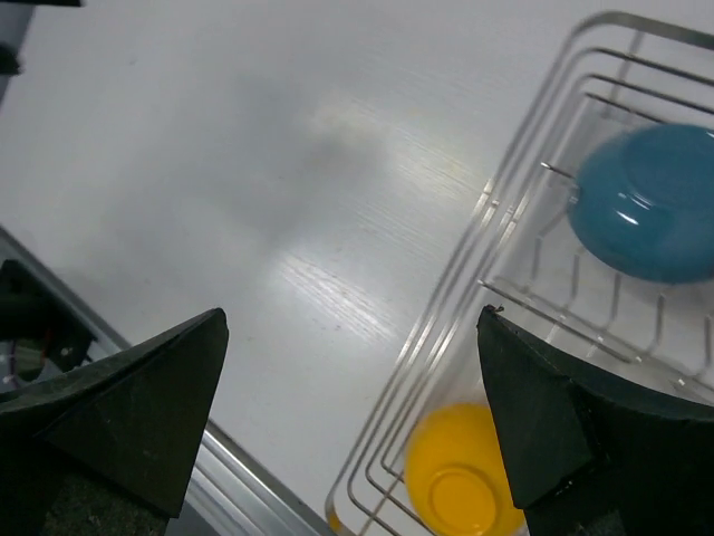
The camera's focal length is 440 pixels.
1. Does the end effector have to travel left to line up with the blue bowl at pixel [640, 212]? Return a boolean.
false
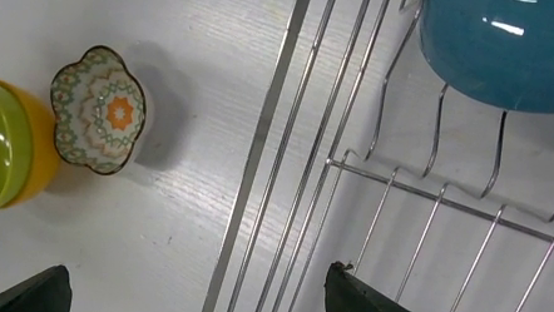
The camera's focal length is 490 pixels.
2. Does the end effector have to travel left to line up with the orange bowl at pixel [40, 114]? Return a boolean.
true
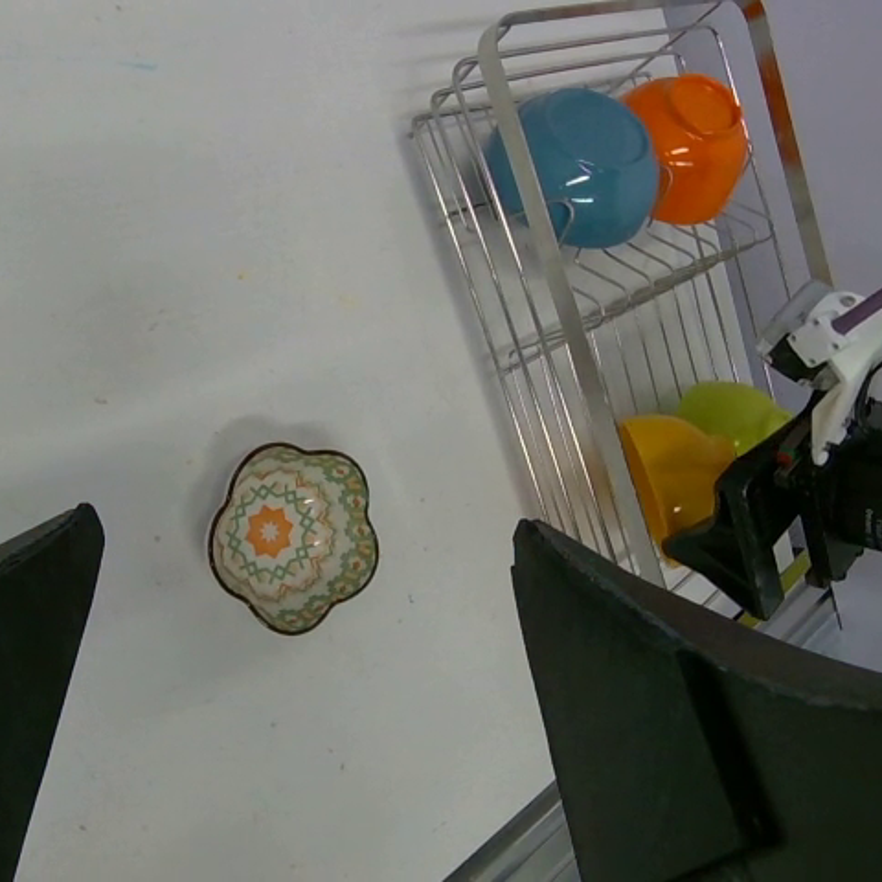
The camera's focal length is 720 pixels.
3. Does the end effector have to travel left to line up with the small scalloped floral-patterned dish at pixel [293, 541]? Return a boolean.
true
